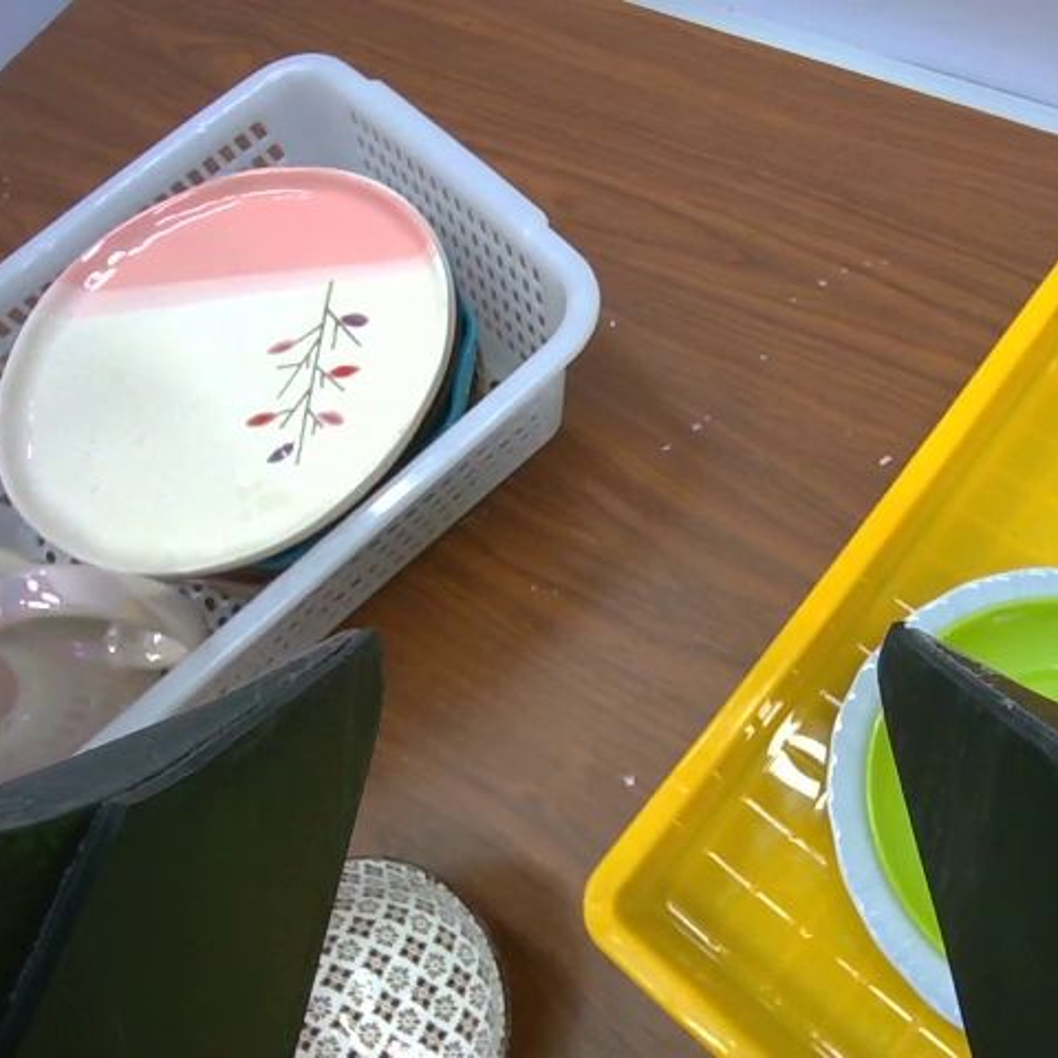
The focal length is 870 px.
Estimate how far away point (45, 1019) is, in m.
0.07
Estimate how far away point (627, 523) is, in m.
0.43
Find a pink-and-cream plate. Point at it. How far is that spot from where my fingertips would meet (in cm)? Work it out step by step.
Where the fingertips would meet: at (628, 647), depth ≈ 14.9 cm
Pink-and-cream plate: at (230, 369), depth ≈ 37.5 cm
Forward = object depth − fingertip depth = 37.5 − 14.9 = 22.6 cm
Right of the fingertips ≈ -17.6 cm
Down from the fingertips ≈ -9.3 cm
Distance = √(forward² + right² + down²) = √(22.6² + (-17.6)² + (-9.3)²) = 30.1 cm
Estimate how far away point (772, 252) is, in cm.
47.8
